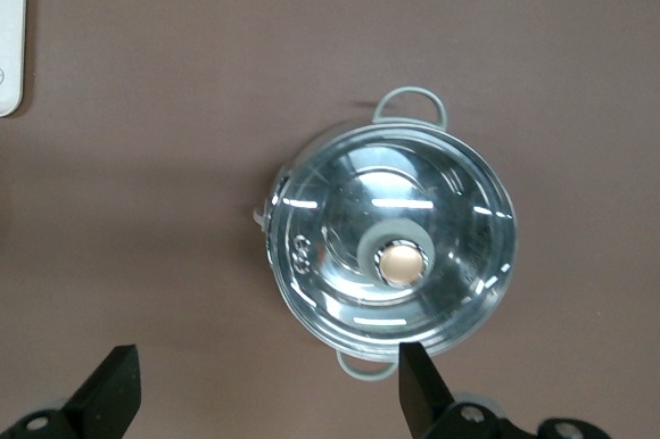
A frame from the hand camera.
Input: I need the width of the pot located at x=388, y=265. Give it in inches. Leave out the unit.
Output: 9.6
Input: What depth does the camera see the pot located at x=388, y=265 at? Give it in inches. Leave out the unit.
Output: 15.1
